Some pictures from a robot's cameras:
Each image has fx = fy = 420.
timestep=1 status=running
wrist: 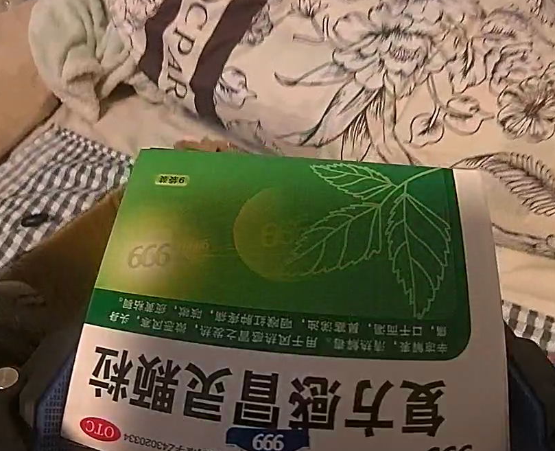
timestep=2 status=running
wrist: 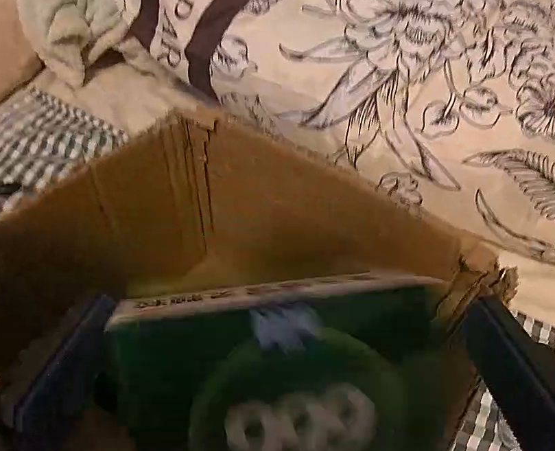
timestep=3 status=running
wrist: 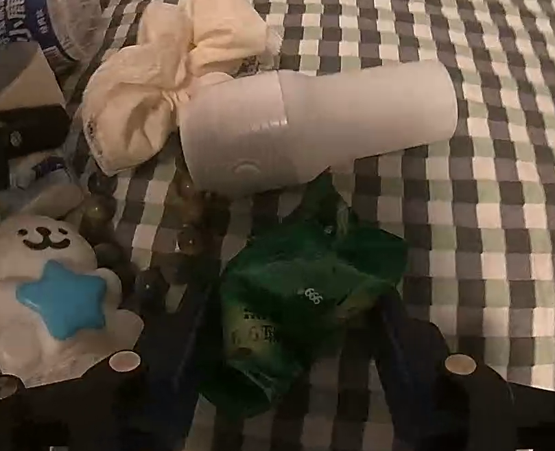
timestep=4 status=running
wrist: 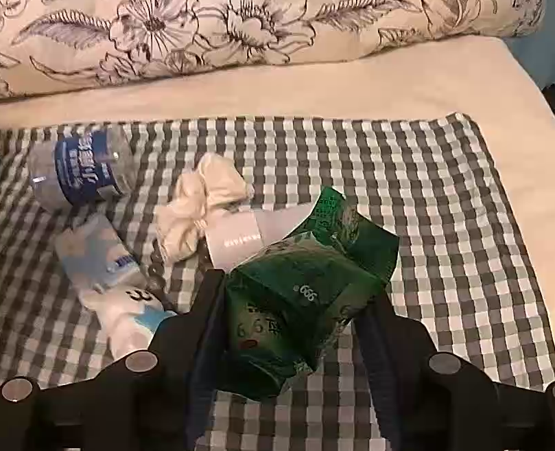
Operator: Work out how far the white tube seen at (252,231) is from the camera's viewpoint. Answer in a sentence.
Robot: That's 0.287 m.
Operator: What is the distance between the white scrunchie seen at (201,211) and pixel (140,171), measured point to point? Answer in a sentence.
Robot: I get 0.119 m.
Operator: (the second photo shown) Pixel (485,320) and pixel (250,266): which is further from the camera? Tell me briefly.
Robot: Probably pixel (250,266).
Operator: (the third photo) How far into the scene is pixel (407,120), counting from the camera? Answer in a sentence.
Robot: The depth is 0.143 m.
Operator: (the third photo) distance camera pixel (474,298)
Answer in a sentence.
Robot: It's roughly 0.132 m from the lens.
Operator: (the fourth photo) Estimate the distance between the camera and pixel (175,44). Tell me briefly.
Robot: 0.431 m or so.
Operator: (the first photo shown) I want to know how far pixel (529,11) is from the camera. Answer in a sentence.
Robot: It's 0.395 m away.
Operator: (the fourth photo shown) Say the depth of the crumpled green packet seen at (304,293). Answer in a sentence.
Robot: I'd estimate 0.109 m.
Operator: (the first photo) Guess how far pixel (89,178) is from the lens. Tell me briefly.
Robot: 0.503 m from the camera.
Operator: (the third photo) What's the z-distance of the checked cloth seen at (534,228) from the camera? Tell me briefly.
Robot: About 0.138 m from the camera.
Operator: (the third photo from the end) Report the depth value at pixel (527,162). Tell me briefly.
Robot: Approximately 0.326 m.
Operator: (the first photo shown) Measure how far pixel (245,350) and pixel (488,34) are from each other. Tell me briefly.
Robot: Approximately 0.428 m.
